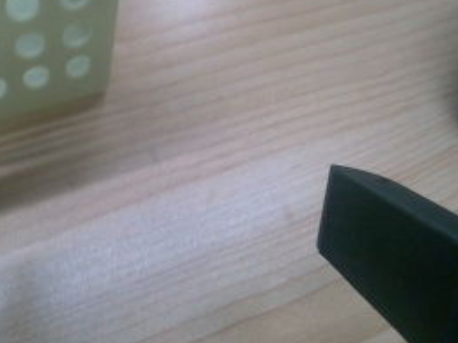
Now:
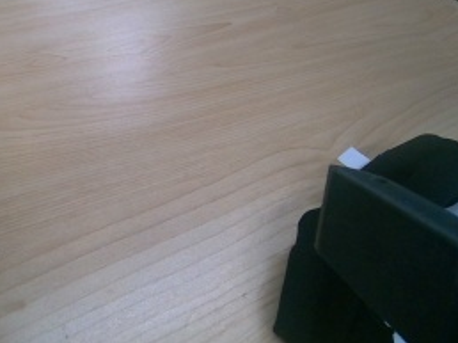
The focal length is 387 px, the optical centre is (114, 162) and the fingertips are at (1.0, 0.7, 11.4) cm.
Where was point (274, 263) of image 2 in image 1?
[456, 58]
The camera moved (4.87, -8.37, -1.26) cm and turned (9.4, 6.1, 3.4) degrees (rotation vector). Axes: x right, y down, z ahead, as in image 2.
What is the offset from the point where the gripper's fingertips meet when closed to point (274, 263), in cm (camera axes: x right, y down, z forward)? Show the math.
In image 1: (456, 58)
Lens distortion: small
With the camera's turn undone = (456, 58) rotated by (-9.4, -6.1, -3.4) degrees = (376, 113)
Parallax in y = 113 - 263 = -150 px
Pixels from centre = 113 - 162 = -49 px
Depth = (focal length * move down - pixels from centre * move ahead) / parallax = (387 * (-8.37) - (-49) * (-1.26)) / (-150) = (-3239.19 - 61.74) / (-150) = -3300.93 / (-150) = 22.0 cm
Right of the camera = (x - centre x) * depth / focal length = (274 - 114) * 22.0 / 387 = 9.1 cm
Down from the camera = (y - centre y) * depth / focal length = (263 - 162) * 22.0 / 387 = 5.7 cm
From the fingertips = (right, down, depth) - fingertips = (9.1, 5.7, 22.0) - (1.0, 0.7, 11.4) = (8.1, 5.0, 10.6) cm
Between the fingers? no
